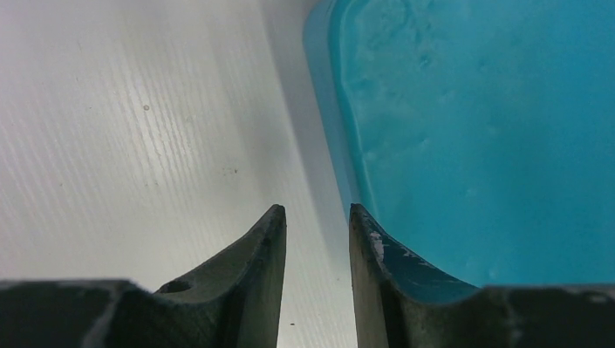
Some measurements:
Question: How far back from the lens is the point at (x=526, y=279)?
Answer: 20.7 cm

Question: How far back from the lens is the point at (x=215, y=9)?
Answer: 17.6 cm

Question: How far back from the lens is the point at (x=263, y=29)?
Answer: 18.3 cm

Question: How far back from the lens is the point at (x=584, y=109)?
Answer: 19.2 cm

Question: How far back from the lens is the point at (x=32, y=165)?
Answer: 18.5 cm

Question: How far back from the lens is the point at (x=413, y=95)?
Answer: 17.0 cm

